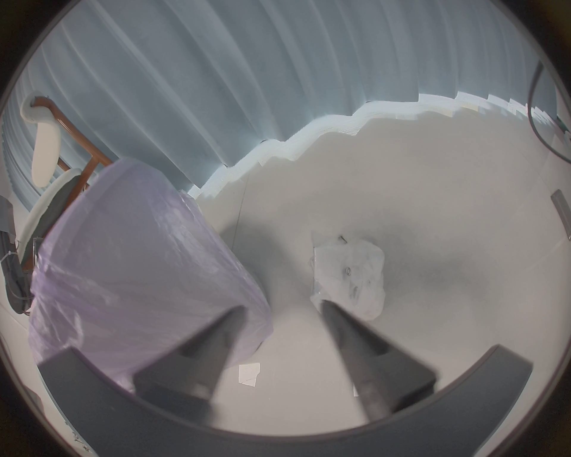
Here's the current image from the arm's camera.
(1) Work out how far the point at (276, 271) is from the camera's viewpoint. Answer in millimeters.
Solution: Approximately 250 millimeters.
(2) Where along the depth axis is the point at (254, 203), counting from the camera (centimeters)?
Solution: Approximately 38.4 centimeters.
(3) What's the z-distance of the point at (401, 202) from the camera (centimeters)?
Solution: Approximately 21.0 centimeters.
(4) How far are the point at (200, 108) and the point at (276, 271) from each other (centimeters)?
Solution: Approximately 49.6 centimeters.
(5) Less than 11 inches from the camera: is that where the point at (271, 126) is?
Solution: No.
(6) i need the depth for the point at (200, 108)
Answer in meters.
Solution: Approximately 0.348 meters.
